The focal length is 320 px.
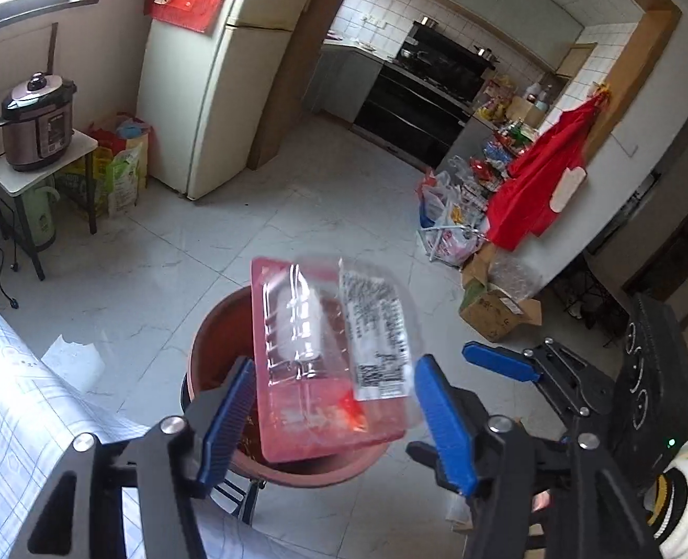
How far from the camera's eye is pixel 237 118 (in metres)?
1.307

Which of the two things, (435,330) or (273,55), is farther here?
(435,330)

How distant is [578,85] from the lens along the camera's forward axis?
1585 mm

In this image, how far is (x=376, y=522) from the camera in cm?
85.3

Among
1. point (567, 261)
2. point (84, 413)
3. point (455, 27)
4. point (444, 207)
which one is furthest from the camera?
point (455, 27)

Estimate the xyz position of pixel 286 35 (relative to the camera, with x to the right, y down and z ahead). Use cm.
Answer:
(-25.9, -113.1, 116.0)

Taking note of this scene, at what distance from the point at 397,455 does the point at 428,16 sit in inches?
141.47

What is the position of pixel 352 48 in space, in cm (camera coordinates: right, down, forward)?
(8.5, -202.4, 229.7)

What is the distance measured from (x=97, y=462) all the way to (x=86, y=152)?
3.867 ft

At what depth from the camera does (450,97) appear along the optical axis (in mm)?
2423

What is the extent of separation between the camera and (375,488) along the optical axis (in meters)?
0.938

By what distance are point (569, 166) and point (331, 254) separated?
1.335m

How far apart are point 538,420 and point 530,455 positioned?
6.422ft

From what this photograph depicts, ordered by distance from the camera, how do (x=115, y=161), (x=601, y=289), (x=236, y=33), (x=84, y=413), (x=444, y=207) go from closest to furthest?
(x=84, y=413)
(x=236, y=33)
(x=115, y=161)
(x=444, y=207)
(x=601, y=289)

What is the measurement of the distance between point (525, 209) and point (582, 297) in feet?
6.606

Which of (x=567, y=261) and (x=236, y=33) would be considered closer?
(x=236, y=33)

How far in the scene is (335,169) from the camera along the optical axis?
2214 mm

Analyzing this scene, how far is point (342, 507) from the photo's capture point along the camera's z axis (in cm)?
85.2

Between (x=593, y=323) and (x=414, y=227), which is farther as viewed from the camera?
(x=593, y=323)

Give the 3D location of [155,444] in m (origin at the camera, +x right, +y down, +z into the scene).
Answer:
(-0.053, 0.046, 0.070)

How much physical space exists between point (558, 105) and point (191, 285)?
9.052 ft

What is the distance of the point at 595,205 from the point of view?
4.338 ft

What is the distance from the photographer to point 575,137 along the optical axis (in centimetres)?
118.8
